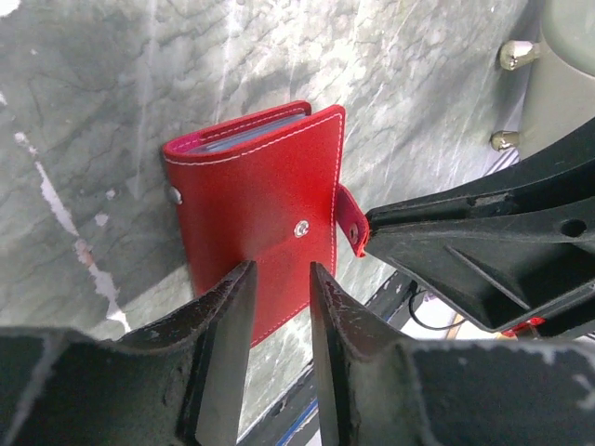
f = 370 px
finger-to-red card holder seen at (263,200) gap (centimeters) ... 3.3
